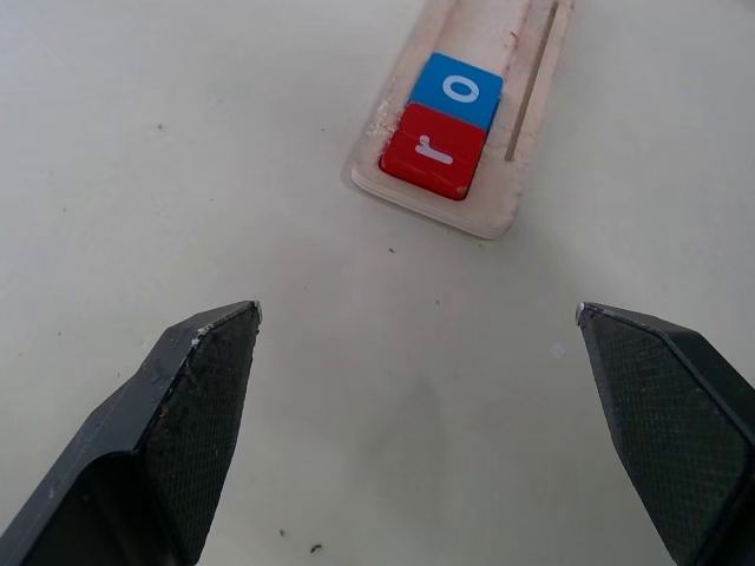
- the red block at (433, 152)_width: 0.031 m
